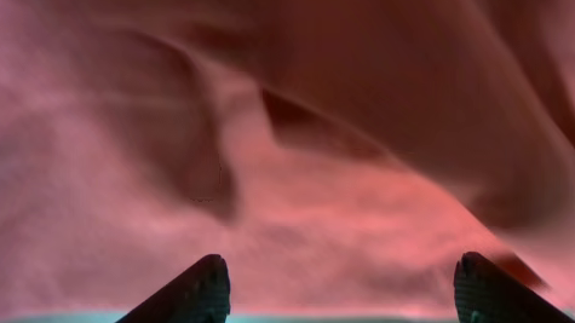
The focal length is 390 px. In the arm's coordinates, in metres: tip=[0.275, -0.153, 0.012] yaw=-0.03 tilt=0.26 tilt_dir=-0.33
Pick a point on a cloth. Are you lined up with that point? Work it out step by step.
Cloth: pixel (500, 44)
Going straight down, the gripper lands at: (321, 216)
Offset right in the picture ≈ 0.046 m
Offset up in the picture ≈ 0.048 m
Picture right, in the arm's axes = (cos(yaw), sin(yaw)) = (cos(-0.03), sin(-0.03)) = (1.000, -0.030)
Picture up, in the arm's axes = (-sin(yaw), cos(yaw)) = (0.030, 1.000)
Move = offset right × picture right + offset up × picture up = 0.046 × (1.000, -0.030) + 0.048 × (0.030, 1.000) = (0.047, 0.047) m
Goal = tip + move = (0.275, -0.153) + (0.047, 0.047) = (0.322, -0.106) m
Distance to move = √(0.047² + 0.047²) = 0.066 m
Lined up (within 0.02 m)? 0.066 ≥ 0.02, so no
